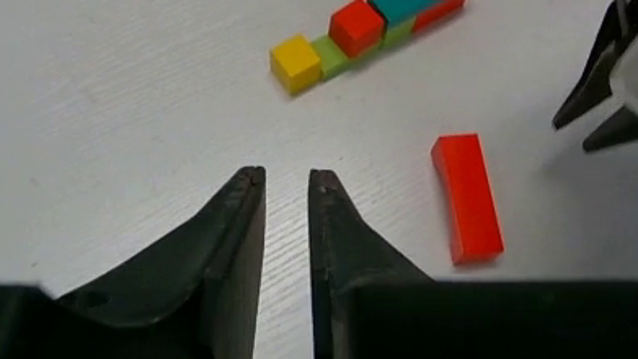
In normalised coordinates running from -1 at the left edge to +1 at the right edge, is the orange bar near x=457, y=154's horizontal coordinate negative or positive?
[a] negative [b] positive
b
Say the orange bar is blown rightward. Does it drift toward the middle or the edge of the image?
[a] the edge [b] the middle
a
